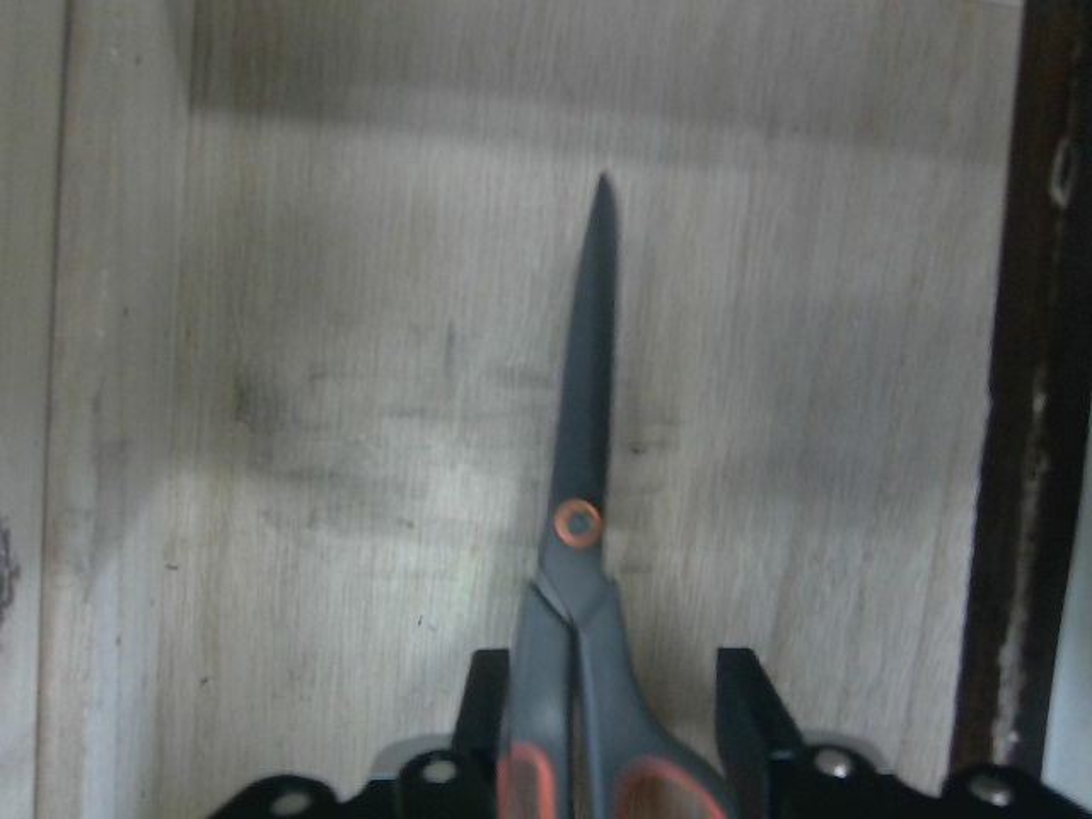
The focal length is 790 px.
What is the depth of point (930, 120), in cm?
20.1
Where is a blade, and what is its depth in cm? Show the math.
Position in the image: (582, 444)
Opposite edges: (577, 496), (609, 180)
Span in pixels = sqrt((609 - 577)**2 + (496 - 180)**2) = 318 px
Real span ~ 7.9 cm
Distance = focal length * real span / span in pixels = 790 * 7.9 / 318 = 19.6 cm
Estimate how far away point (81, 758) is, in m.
0.16
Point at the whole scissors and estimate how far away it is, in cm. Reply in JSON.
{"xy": [570, 615], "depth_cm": 17.5}
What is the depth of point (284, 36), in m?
0.19
